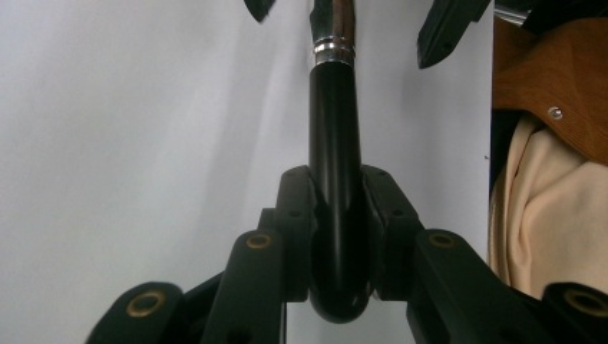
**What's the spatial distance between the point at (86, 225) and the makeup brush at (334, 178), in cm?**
12.4 cm

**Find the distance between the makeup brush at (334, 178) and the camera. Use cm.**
9.4 cm

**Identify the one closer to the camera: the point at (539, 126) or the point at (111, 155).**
the point at (111, 155)

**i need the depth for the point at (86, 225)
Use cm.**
14.5 cm

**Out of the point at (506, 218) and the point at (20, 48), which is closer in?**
the point at (20, 48)

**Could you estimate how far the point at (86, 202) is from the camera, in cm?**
14.8 cm

